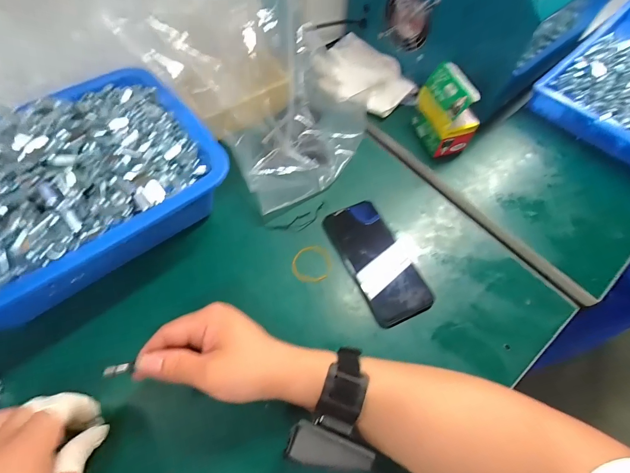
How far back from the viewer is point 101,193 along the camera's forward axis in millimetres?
317

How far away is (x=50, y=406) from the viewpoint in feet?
0.860

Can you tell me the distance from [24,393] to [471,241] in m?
0.518

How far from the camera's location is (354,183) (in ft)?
1.514

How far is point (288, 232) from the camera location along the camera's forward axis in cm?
43.1

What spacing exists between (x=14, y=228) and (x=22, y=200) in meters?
0.026

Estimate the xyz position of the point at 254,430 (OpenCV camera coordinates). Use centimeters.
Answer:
(-5.6, 18.2, 31.5)

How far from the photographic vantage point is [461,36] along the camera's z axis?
0.459 meters

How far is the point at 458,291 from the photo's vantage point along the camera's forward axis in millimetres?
393

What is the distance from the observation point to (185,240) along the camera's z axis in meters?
0.414

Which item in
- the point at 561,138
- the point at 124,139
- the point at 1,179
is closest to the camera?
the point at 1,179

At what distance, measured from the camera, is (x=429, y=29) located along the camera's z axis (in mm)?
485

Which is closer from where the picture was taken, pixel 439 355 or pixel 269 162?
pixel 439 355

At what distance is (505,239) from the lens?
44.3cm

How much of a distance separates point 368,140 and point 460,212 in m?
0.165

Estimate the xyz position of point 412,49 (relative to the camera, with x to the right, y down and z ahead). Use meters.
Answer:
(0.150, -0.288, 0.516)

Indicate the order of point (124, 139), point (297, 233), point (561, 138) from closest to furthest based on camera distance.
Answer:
point (124, 139) < point (297, 233) < point (561, 138)

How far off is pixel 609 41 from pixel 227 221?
73.3 centimetres

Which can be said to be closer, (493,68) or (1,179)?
(1,179)

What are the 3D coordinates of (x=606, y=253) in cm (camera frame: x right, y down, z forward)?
(40.9, 2.5, 47.2)

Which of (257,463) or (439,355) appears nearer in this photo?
(257,463)

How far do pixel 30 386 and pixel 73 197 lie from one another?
192mm

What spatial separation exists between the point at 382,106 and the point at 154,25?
1.063 ft
